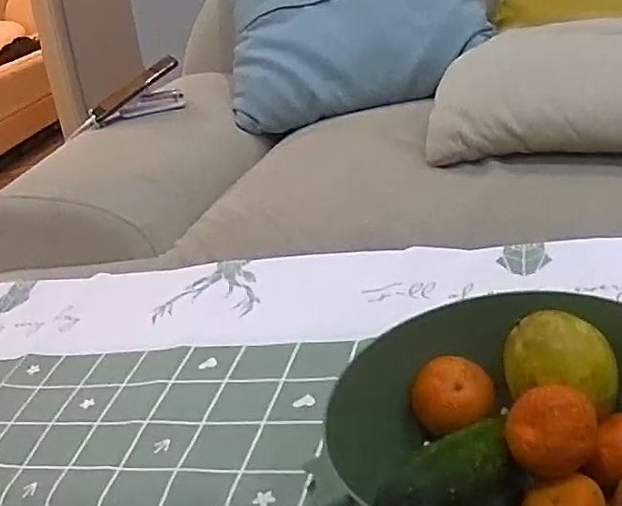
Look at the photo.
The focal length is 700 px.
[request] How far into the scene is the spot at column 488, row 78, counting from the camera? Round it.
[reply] The spot at column 488, row 78 sits about 85 cm away.
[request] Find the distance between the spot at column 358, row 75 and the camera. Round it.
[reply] Depth: 112 cm.
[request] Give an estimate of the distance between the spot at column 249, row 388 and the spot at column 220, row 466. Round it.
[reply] 9 cm
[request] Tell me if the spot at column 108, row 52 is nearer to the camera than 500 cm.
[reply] yes
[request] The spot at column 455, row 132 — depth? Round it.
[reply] About 81 cm from the camera.
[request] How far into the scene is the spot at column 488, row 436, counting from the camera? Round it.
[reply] 34 cm from the camera.
